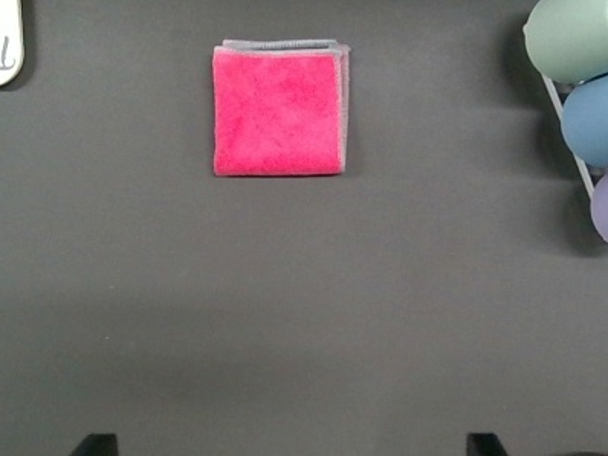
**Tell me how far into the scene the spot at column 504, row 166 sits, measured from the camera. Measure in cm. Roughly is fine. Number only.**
55

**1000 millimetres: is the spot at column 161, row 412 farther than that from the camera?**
No

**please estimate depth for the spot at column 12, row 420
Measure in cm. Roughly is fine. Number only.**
61

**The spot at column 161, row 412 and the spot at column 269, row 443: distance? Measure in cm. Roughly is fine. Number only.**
12

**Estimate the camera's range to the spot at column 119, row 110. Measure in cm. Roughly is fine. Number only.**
56

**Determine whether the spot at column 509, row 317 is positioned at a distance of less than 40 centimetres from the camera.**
No

